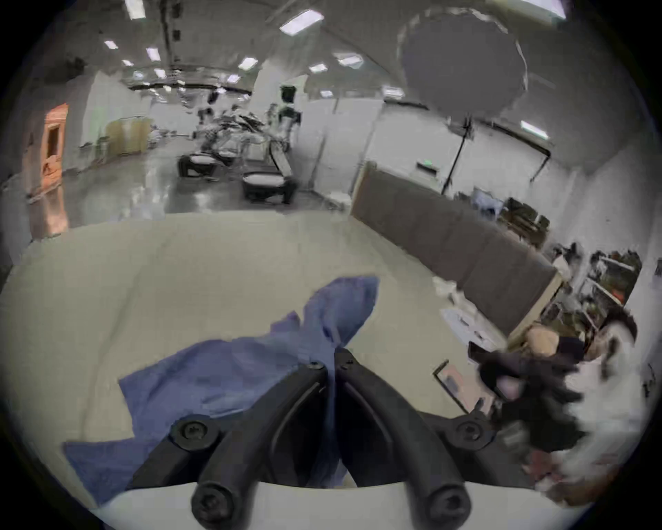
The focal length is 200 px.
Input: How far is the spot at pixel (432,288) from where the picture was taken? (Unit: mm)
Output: The camera is 724 mm from the spot at pixel (432,288).
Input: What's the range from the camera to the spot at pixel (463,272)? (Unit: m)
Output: I'd estimate 0.727 m.
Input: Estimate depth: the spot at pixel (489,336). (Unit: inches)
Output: I'd estimate 21.8 in.
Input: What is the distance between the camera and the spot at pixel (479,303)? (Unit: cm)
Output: 67.7 cm, roughly.
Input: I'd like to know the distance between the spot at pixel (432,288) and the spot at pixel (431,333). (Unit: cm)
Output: That's roughly 27.3 cm.
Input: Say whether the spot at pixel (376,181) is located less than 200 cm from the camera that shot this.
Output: Yes
